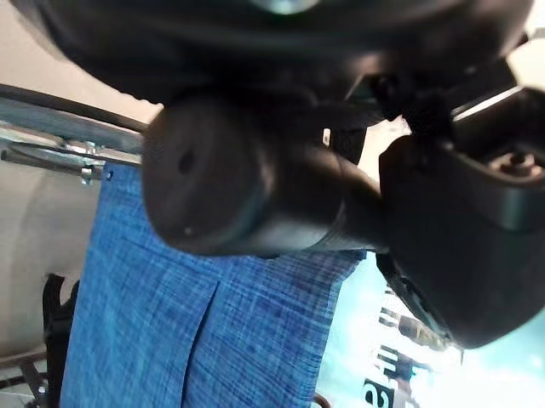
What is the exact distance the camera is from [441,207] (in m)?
0.067

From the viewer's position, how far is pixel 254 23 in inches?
1.51

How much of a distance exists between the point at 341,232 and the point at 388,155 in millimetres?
27

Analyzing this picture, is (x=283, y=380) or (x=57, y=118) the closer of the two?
(x=283, y=380)

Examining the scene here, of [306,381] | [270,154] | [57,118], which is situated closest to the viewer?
[270,154]

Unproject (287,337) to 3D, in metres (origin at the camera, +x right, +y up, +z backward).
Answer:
(0.002, -0.078, -0.160)

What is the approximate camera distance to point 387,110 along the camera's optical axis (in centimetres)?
6.8

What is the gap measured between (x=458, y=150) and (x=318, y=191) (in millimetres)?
34

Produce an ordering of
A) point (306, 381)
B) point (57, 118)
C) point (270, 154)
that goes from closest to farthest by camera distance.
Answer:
point (270, 154), point (306, 381), point (57, 118)

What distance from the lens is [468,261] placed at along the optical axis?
0.216 ft

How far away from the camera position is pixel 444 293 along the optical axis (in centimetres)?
7.6

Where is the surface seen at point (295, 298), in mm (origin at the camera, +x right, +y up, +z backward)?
(7, -54, -163)

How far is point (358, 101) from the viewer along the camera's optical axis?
0.068 meters

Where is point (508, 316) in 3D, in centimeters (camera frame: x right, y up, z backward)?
(5.6, -2.6, -6.4)

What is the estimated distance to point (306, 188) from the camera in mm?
58

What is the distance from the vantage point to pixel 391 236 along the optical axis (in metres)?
0.091

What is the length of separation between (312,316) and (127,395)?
0.186 metres

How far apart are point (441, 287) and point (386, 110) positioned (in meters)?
0.054

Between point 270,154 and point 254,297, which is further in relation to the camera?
point 254,297

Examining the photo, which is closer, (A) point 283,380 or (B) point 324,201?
(B) point 324,201

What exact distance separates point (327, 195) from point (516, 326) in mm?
59

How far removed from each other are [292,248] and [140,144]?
244mm

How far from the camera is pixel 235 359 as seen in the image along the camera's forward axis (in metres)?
0.171
